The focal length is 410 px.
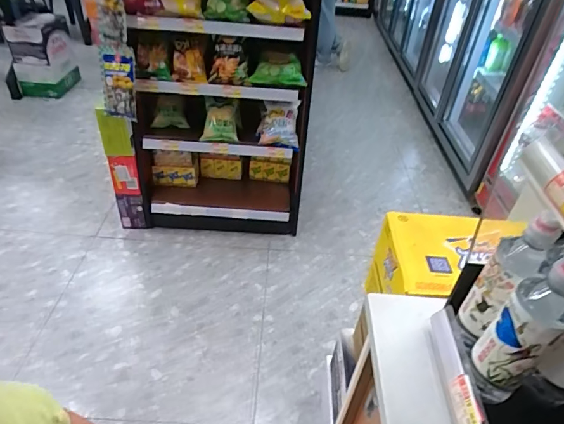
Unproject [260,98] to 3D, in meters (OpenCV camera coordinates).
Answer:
(-0.086, -0.450, 1.622)

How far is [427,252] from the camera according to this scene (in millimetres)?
759

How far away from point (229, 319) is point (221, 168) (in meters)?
0.772

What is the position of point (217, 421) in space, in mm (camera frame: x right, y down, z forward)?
(-201, 652, 1281)

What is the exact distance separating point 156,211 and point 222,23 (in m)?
0.831

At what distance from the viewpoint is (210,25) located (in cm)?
152.7

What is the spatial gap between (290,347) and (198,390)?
35.2 cm

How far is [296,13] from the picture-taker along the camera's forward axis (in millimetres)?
1529

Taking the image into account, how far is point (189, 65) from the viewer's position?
1688 mm

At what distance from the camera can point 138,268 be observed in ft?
5.755

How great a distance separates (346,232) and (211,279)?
28.12 inches

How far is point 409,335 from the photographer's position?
2.002ft

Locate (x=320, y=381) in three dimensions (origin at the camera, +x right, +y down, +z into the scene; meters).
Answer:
(0.134, 0.579, 1.407)

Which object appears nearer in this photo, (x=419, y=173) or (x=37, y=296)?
(x=37, y=296)

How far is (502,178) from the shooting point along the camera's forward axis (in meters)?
2.171

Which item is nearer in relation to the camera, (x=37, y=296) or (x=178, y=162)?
(x=37, y=296)

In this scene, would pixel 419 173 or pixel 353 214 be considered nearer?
pixel 353 214

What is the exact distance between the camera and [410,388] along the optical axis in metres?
0.556

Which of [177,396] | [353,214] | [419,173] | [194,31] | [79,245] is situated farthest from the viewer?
[419,173]

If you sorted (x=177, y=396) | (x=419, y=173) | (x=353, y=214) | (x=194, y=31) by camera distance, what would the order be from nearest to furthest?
(x=177, y=396), (x=194, y=31), (x=353, y=214), (x=419, y=173)

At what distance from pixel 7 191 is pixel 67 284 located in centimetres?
86.4

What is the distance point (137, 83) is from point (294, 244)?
0.978 metres

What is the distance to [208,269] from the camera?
5.801 feet
